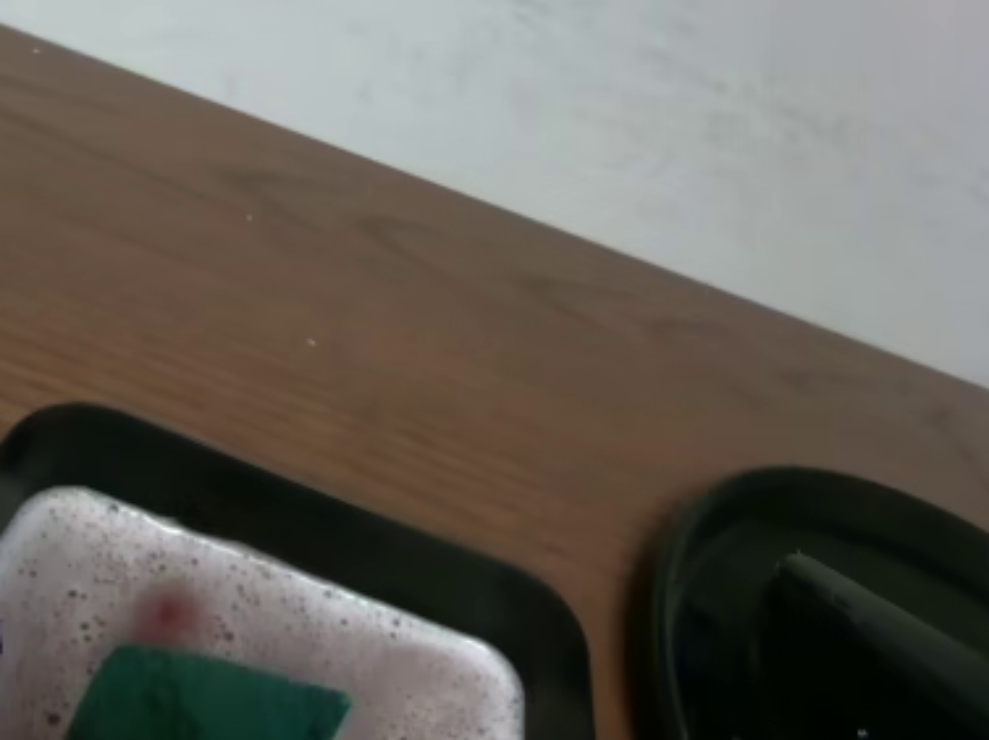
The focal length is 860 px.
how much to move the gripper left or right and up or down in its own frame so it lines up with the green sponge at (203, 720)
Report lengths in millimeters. 42mm left, 113mm down
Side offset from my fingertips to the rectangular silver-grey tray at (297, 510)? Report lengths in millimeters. 25mm left
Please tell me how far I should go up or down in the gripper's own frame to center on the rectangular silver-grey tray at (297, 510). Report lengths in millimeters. 110mm down
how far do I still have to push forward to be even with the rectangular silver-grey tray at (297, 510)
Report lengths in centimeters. About 14.6cm
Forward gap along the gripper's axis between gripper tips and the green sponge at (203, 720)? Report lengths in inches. About 2.8in
